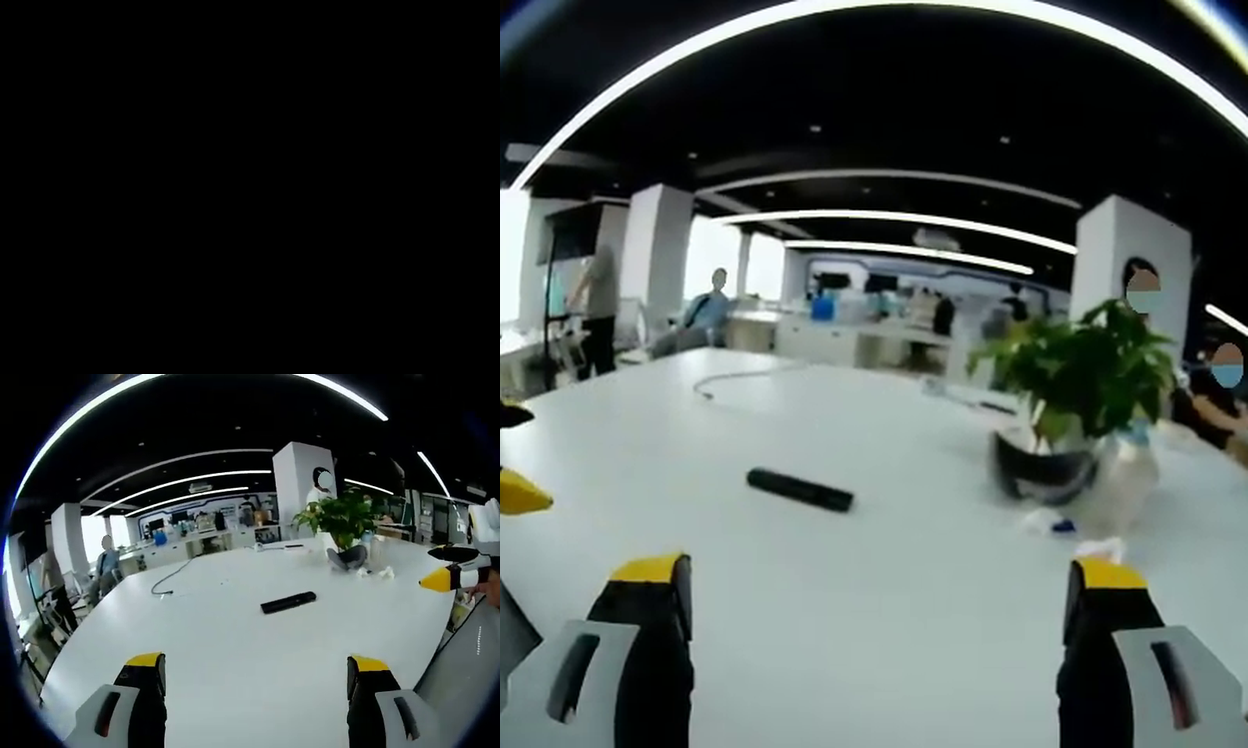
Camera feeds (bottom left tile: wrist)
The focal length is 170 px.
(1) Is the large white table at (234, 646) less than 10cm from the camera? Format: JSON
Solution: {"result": false}
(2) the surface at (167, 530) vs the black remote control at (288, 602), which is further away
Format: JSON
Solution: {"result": "surface at (167, 530)"}
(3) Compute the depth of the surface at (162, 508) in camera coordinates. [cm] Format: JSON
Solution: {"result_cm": 417}
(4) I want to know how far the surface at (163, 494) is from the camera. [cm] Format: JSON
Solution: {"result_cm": 398}
